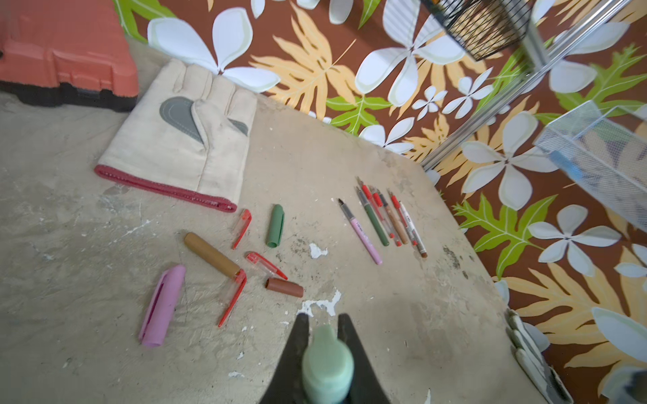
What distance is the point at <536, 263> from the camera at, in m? 0.581 m
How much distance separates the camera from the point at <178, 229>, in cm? 22.7 cm
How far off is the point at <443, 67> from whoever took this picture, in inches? 22.3 in
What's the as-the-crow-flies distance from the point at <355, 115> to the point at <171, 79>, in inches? 16.8 in
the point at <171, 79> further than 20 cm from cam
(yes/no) yes
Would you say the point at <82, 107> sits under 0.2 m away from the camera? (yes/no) no
